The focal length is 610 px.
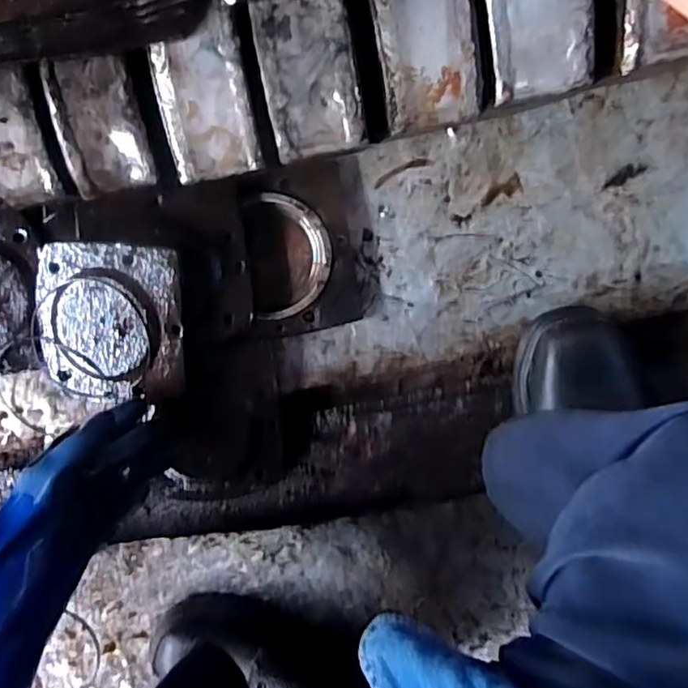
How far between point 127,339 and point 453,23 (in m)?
0.365

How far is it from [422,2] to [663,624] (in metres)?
0.339

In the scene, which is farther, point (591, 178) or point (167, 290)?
point (591, 178)

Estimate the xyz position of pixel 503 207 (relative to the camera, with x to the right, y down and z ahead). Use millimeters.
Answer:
(143, -130, 585)

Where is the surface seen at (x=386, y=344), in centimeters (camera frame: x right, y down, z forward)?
(3.6, -0.4, 60.1)

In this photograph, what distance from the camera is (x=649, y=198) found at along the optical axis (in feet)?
1.923

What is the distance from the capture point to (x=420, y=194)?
0.578 metres

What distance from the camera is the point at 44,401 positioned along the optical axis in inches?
23.12

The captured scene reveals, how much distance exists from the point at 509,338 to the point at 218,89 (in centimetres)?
36.3

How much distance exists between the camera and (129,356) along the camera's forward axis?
0.541 m

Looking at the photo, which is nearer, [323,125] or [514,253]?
[323,125]

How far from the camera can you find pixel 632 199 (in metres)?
0.586

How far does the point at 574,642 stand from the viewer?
0.758ft

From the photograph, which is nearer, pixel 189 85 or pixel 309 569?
pixel 189 85

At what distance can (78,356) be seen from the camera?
546mm

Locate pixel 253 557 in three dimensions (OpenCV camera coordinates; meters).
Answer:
(-0.092, 0.201, 0.613)

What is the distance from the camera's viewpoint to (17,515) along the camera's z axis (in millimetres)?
434

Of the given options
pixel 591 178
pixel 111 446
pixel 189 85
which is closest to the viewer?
pixel 189 85

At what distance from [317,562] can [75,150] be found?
0.441m

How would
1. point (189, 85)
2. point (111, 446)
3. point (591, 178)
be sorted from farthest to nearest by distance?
point (591, 178)
point (111, 446)
point (189, 85)

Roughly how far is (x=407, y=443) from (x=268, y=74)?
1.181 feet

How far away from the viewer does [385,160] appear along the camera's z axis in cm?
56.8

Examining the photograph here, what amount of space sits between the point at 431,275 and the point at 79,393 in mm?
357
